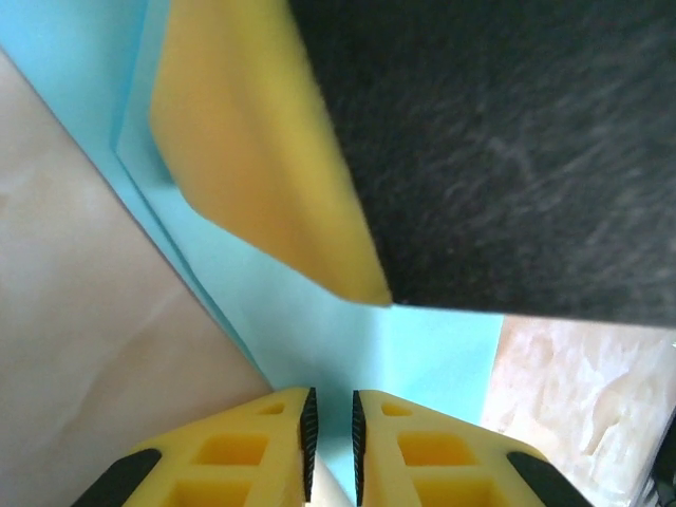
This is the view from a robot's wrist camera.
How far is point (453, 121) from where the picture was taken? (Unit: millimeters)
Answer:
That's 32 millimeters.
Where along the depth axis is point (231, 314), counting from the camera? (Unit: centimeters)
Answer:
Depth: 8.2 centimeters.
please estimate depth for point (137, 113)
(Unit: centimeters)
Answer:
Estimated at 6.9 centimeters.
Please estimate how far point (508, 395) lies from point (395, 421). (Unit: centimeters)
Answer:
About 8.7 centimeters.
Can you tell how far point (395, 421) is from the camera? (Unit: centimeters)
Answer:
I'd estimate 7.3 centimeters.
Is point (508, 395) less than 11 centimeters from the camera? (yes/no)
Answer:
no
